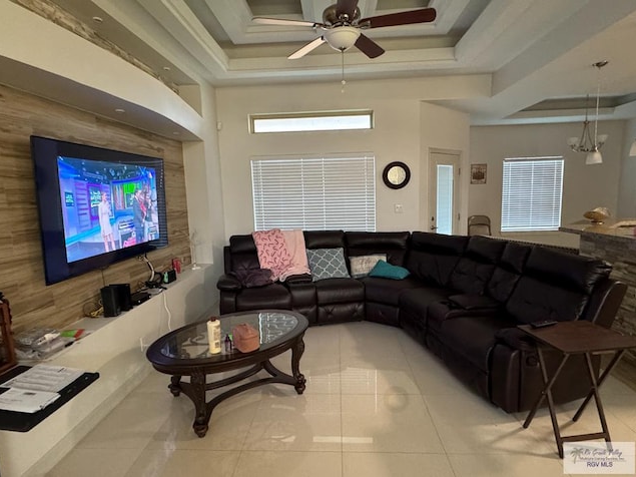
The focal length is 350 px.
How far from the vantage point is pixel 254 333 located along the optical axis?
2.33 m

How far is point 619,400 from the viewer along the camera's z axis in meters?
2.48

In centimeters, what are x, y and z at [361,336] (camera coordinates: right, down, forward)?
(45, 102, 370)

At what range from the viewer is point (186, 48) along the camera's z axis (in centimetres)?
345

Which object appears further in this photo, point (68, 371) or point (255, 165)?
point (255, 165)

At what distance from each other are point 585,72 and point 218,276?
489cm

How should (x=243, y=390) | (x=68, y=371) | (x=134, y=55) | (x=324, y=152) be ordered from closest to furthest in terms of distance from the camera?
(x=68, y=371), (x=243, y=390), (x=134, y=55), (x=324, y=152)

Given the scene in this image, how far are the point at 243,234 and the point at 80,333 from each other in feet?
9.05

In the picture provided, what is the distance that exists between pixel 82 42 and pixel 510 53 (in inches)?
160

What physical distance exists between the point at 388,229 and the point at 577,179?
4284 mm

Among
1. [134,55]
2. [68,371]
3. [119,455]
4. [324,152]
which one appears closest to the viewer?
[68,371]

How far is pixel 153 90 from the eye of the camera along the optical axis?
2.93 metres

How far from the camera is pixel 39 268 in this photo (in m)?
2.25

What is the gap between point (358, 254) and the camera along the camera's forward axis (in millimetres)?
4579

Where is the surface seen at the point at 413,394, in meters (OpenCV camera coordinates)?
(0.70, 1.15, 2.61)

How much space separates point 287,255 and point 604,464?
3.28m

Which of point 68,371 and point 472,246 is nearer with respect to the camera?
point 68,371

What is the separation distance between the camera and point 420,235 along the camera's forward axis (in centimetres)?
444

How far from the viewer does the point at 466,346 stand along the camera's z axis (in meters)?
2.58

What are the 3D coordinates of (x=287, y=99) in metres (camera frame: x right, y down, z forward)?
(-0.41, -1.88, 4.80)

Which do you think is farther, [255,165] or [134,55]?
[255,165]

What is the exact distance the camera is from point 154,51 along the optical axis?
10.3ft

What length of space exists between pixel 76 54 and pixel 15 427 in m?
1.97
